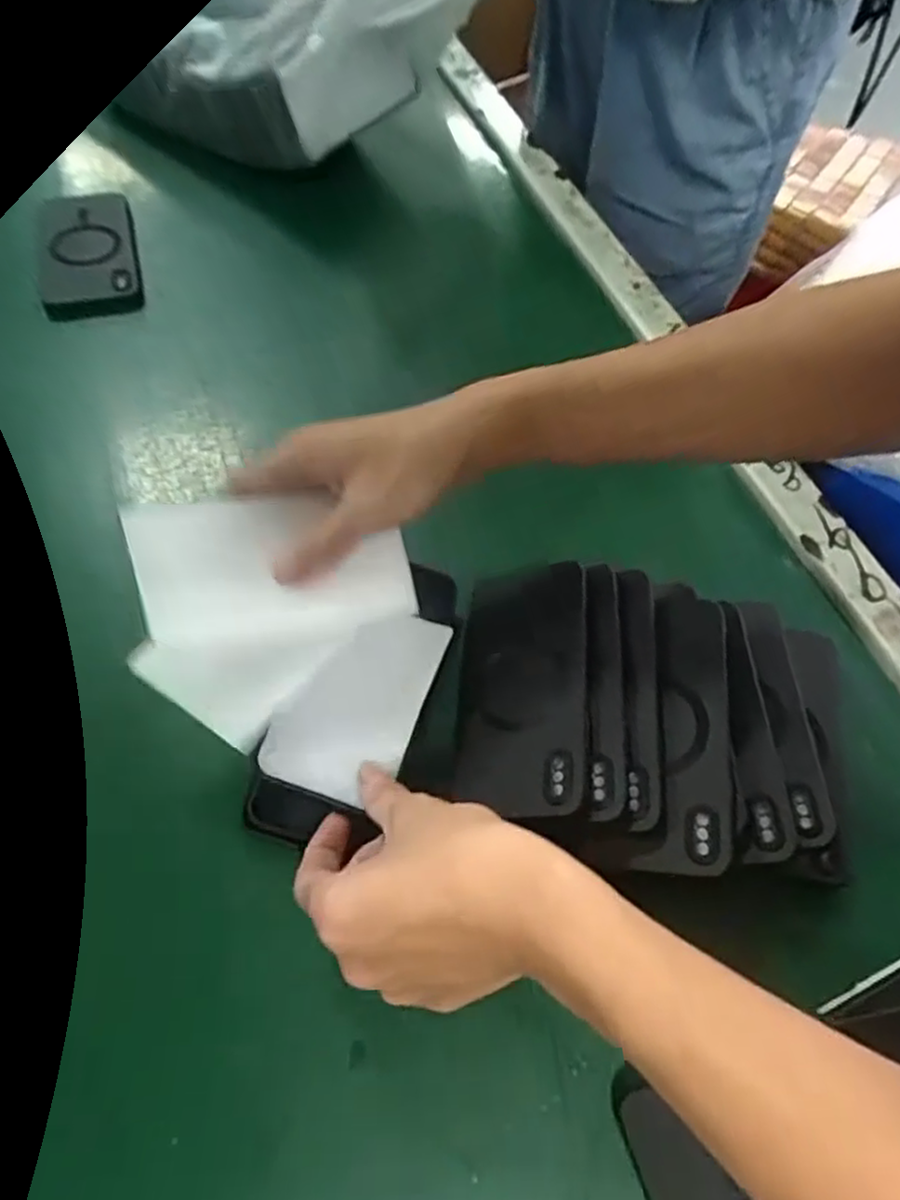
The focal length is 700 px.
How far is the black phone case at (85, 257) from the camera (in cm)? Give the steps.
Edge pixels: (93, 194), (93, 318)
True size: about 10.2 cm
Apparent size = 318 - 194 = 124 px
Depth = focal length * true size / apparent size = 700 * 10.2 / 124 = 57.6 cm
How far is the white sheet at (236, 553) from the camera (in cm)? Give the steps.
Edge pixels: (134, 579), (406, 557)
True size: about 13.2 cm
Apparent size = sqrt((406 - 134)^2 + (579 - 557)^2) = 273 px
Depth = focal length * true size / apparent size = 700 * 13.2 / 273 = 33.8 cm
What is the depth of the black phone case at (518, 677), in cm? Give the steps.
Edge pixels: (528, 569), (520, 822)
True size: about 13.5 cm
Apparent size = sqrt((528 - 520)^2 + (822 - 569)^2) = 253 px
Depth = focal length * true size / apparent size = 700 * 13.5 / 253 = 37.4 cm
